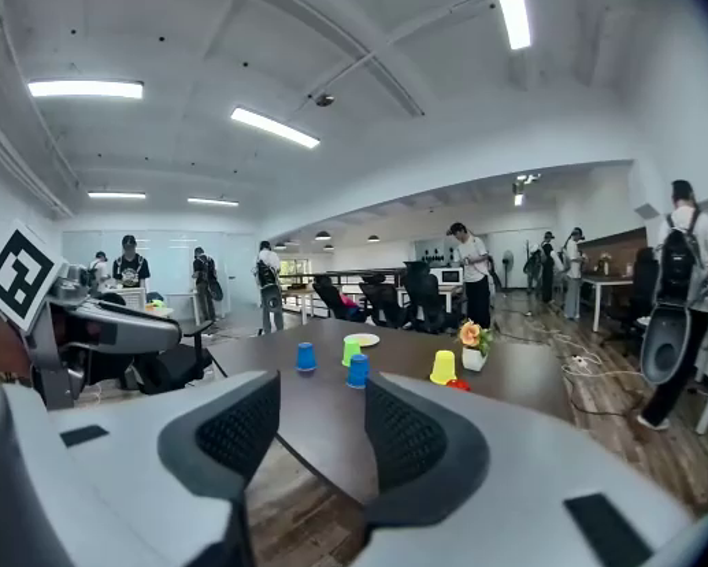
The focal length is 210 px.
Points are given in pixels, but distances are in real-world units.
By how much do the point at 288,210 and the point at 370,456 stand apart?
524.4 centimetres

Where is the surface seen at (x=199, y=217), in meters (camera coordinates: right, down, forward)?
(-4.075, -1.773, 4.412)

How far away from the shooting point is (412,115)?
2.65 metres

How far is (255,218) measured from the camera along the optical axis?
5.70 m

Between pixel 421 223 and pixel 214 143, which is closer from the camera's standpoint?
pixel 214 143

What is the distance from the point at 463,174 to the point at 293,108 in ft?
8.68

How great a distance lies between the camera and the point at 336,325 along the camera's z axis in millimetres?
1210

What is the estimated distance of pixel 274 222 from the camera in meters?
5.25

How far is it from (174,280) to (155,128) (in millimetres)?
3378

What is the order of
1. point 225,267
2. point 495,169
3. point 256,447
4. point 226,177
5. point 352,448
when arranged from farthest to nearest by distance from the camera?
point 225,267 → point 226,177 → point 495,169 → point 352,448 → point 256,447

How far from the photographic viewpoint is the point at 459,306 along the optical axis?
7.587ft

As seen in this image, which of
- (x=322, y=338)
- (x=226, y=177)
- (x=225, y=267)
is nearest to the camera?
(x=322, y=338)

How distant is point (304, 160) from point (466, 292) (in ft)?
13.11

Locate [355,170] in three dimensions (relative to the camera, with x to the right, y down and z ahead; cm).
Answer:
(6.8, -205.1, 348.4)

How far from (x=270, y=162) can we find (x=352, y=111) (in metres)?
2.15

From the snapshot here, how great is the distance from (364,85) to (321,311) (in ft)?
13.93

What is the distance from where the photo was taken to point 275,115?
8.315 feet

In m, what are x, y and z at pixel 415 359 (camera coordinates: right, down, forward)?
(0.219, 0.265, 0.706)

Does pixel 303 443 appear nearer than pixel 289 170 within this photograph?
Yes

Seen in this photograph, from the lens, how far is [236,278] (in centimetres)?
527.9

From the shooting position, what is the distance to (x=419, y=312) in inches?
92.20

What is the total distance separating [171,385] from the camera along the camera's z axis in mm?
922
